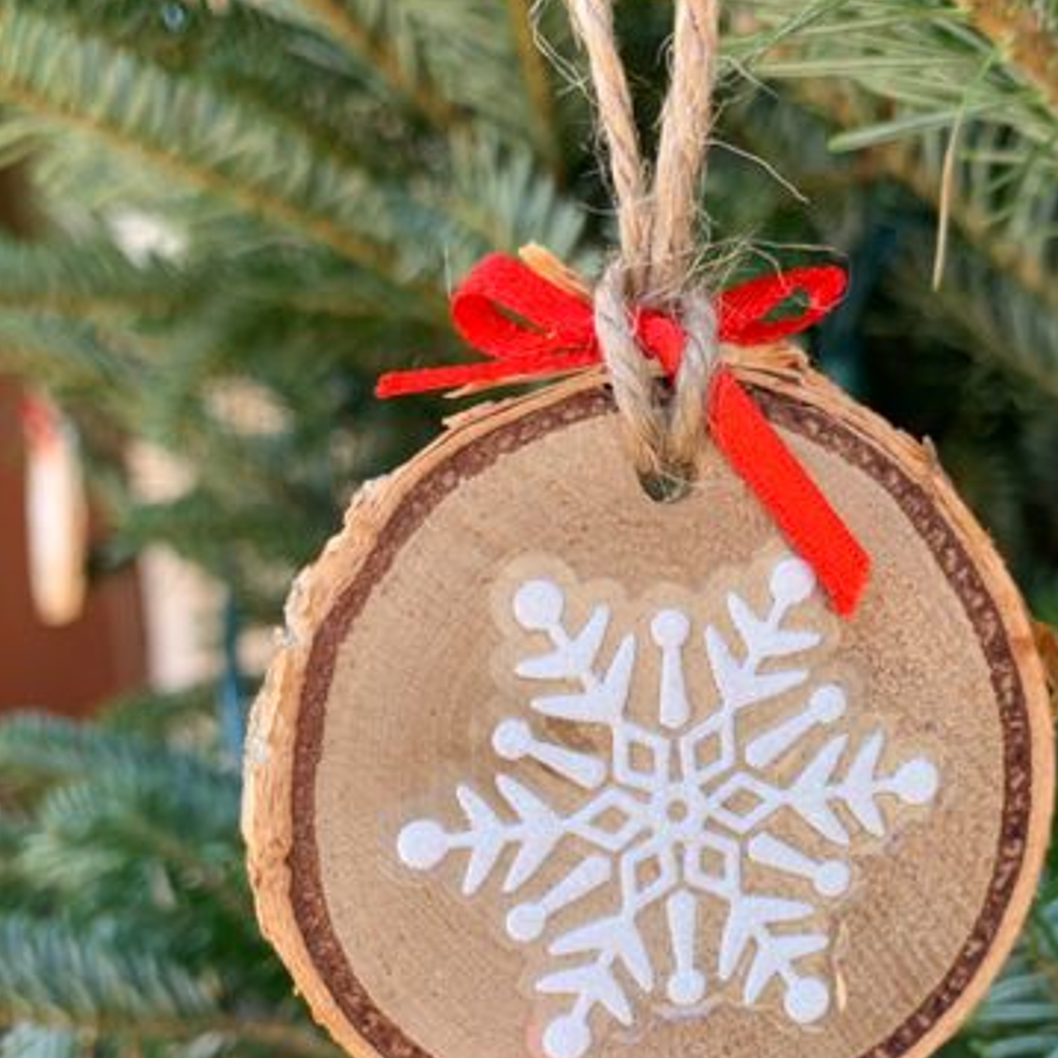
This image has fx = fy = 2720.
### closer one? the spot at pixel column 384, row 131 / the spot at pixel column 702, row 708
the spot at pixel column 702, row 708

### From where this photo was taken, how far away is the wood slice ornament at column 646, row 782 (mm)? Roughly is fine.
236 millimetres

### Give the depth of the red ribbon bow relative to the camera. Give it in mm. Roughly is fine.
229 millimetres

